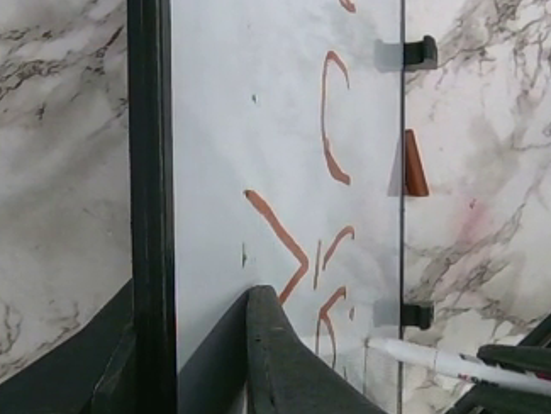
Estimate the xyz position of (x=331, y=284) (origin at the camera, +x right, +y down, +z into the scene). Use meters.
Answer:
(0.018, 0.026, 0.226)

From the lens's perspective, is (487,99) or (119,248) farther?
(487,99)

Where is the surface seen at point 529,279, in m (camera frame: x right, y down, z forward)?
(0.174, 0.050, 0.471)

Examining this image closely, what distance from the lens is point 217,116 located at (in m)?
0.130

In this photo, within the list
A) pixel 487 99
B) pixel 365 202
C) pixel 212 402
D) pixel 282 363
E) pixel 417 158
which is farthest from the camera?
pixel 487 99

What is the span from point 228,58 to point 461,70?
1.074 feet

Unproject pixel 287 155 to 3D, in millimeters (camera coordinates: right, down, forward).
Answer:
(3, -14, 177)

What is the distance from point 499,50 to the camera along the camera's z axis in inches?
17.60

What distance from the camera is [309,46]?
0.647 ft

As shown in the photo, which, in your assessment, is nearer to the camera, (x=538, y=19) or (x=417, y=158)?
(x=417, y=158)

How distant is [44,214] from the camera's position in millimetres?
303

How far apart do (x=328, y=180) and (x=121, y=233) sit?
5.43 inches

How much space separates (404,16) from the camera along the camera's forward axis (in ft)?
1.321

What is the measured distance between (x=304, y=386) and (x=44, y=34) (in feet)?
0.852

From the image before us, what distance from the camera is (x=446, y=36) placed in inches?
16.71

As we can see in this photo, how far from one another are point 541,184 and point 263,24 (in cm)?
36.6

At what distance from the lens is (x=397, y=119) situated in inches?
15.01

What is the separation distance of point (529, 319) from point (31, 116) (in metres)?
0.357

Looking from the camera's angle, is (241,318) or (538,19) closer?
(241,318)

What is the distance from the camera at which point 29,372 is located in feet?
0.293

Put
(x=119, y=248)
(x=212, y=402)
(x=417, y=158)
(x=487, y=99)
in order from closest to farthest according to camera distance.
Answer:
(x=212, y=402), (x=119, y=248), (x=417, y=158), (x=487, y=99)

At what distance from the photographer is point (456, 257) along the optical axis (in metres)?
0.436

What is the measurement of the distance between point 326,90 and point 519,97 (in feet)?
0.931
